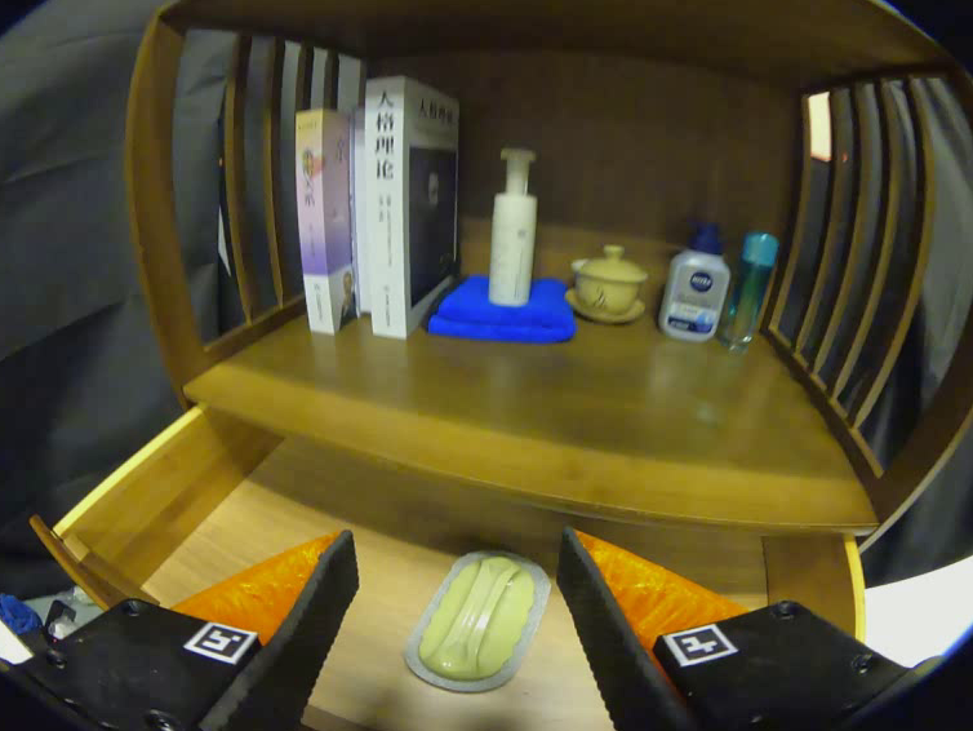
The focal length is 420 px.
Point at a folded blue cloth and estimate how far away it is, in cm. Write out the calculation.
Location: (501, 313)
Endpoints: (437, 308), (571, 311)
Span in the image = √((571 - 437)² + (311 - 308)²) = 134 px
True span ≈ 12.4 cm
Distance = focal length · true span / span in the image = 420 · 12.4 / 134 = 38.9 cm
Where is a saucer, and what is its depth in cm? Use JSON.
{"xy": [625, 317], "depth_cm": 40.9}
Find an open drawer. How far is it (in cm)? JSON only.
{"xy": [201, 513], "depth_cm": 29.0}
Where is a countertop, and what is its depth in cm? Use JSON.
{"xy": [536, 408], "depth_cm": 28.5}
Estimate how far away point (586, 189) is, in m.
0.427
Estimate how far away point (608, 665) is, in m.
0.076
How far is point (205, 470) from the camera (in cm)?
29.5
